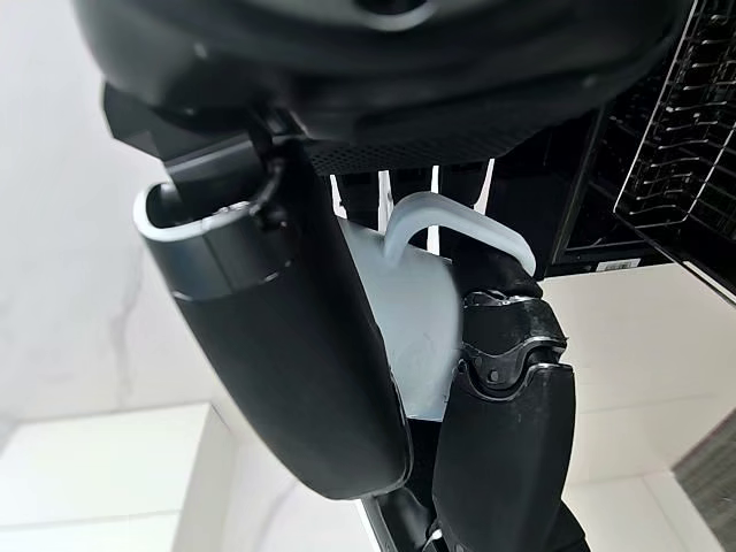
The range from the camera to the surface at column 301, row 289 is 6.1 centimetres.
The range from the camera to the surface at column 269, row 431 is 7.6 centimetres.
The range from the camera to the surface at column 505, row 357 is 8.2 centimetres.
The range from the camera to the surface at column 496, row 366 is 8.3 centimetres.
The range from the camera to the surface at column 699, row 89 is 33.5 centimetres.
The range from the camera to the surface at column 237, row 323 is 6.1 centimetres.
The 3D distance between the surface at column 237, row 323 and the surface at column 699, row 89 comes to 49.2 centimetres.
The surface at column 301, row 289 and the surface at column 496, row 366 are 5.2 centimetres apart.
